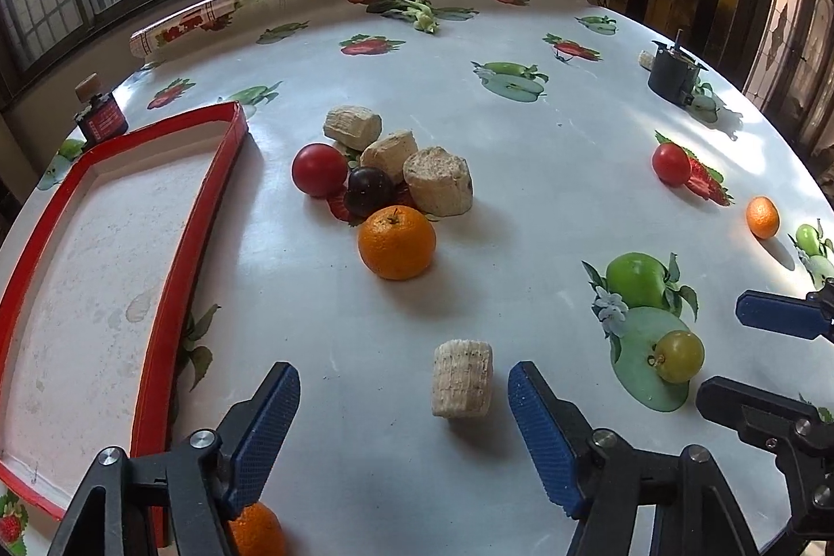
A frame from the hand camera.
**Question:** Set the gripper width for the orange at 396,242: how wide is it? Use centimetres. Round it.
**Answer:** 3 cm wide.

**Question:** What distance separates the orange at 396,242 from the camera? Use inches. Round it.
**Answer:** 6 in from the camera.

